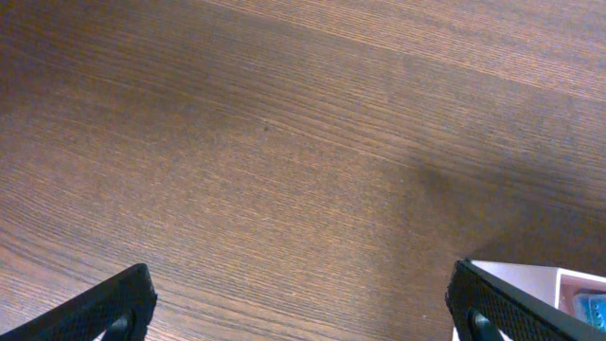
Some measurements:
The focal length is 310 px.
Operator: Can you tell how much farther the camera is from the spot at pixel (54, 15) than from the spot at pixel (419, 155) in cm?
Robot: 4.1 cm
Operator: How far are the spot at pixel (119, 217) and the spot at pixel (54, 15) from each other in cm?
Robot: 22.0 cm
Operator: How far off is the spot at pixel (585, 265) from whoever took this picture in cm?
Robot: 23.5 cm
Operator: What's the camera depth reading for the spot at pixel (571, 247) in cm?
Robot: 23.8 cm
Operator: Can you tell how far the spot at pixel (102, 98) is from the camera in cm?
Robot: 27.6 cm
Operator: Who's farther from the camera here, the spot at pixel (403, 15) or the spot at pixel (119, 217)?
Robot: The spot at pixel (403, 15)
